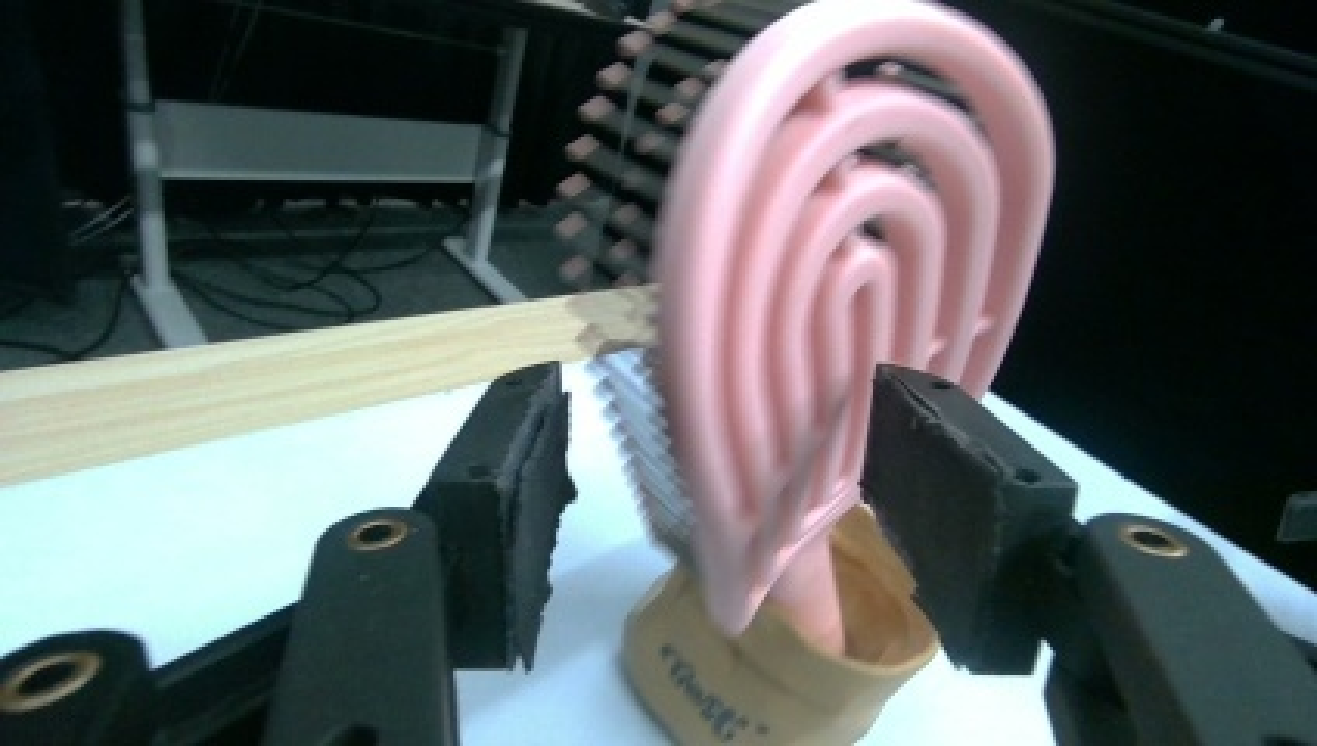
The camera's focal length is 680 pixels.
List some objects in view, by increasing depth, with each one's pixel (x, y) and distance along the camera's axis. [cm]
- white desk: [178, 551], 22.5 cm
- white desk: [169, 138], 129.0 cm
- black cable: [277, 281], 155.6 cm

